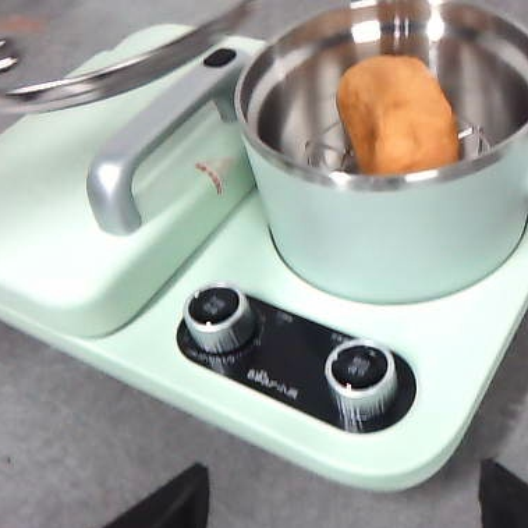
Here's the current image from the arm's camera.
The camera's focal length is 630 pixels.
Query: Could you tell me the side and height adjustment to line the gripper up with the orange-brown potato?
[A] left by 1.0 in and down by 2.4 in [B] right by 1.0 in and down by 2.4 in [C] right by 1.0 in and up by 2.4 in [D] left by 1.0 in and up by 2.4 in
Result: C
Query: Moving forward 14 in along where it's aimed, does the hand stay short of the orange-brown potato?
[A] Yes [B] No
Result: B
